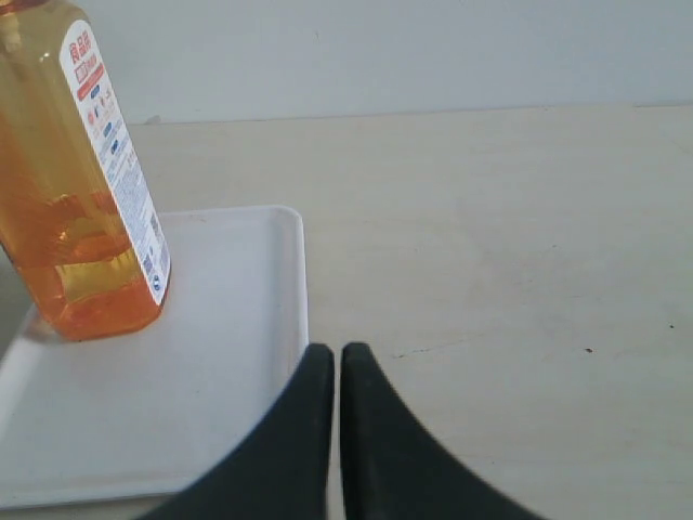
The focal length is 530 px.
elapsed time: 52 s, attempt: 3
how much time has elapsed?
52 s

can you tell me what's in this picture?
a bottle of orange liquid stands on a white tray at the left of a pale tabletop, with dark gripper fingers reaching in from the bottom.

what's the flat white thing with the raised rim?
a tray

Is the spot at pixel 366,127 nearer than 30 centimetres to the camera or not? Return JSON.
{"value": false}

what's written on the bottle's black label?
the label is actually mostly white

